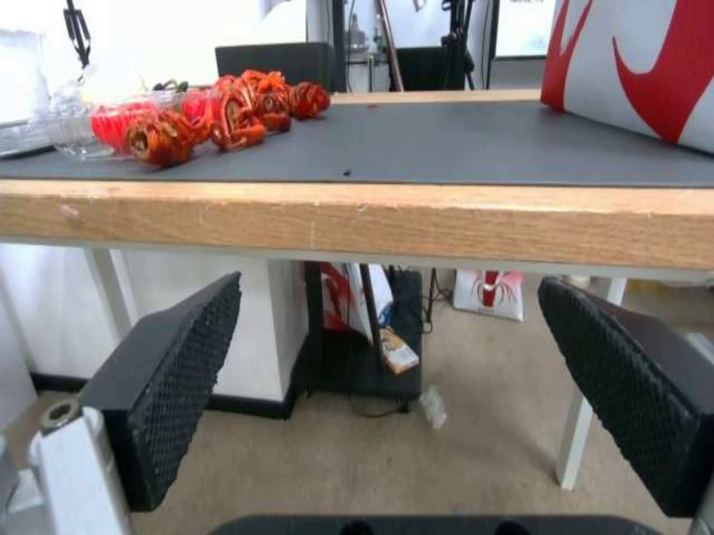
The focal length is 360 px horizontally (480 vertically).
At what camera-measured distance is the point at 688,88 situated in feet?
0.786

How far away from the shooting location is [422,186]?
20.8cm

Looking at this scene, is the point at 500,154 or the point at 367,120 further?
the point at 367,120

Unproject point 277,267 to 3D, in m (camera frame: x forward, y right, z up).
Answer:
(1.072, -0.236, 0.010)

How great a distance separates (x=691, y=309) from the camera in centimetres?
155.0

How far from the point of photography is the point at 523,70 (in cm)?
244.8

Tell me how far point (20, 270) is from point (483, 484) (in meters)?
1.461

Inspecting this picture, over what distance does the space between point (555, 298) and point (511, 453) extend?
3.552ft

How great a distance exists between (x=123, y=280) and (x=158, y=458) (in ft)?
3.803

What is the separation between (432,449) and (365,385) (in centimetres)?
25.0

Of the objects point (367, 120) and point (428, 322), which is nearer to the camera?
point (367, 120)

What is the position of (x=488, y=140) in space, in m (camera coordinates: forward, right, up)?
(0.303, 0.111, 0.084)

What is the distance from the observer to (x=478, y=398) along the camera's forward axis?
1.208m

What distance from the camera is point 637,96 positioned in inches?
11.17

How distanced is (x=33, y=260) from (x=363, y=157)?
51.02 inches

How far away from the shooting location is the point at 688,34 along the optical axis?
0.238 meters

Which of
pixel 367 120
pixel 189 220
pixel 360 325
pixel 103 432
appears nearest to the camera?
pixel 103 432

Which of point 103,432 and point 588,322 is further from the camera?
point 588,322

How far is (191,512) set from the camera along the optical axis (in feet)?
3.054

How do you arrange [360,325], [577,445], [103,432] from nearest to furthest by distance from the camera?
[103,432] < [577,445] < [360,325]

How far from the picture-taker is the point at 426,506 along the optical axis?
0.937 m

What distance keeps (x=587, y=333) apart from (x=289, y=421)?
3.738 feet

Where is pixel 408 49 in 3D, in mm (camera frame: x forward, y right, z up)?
(2601, 377, 1215)
